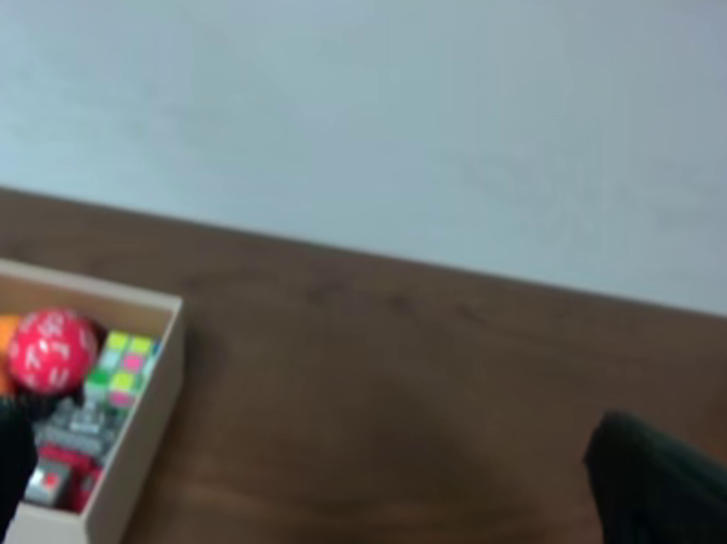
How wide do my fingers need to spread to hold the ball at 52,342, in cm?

approximately 6.1 cm

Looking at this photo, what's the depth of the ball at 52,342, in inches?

approximately 16.9 in

